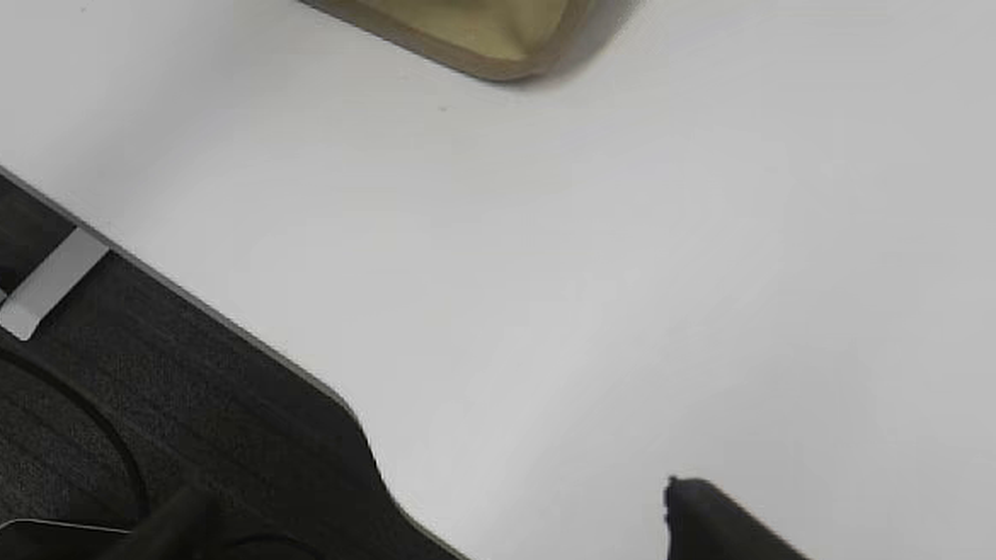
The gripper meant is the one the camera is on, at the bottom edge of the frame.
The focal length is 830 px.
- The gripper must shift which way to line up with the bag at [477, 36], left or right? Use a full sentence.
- With respect to the fingers, the bag at [477, 36] is located on the right.
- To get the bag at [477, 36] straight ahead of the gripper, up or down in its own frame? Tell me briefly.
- It's up in the gripper's frame.
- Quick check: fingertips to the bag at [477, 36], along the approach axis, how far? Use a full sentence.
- Depth-wise, along the approach, the bag at [477, 36] lies in front of the fingers by 30.6 cm.
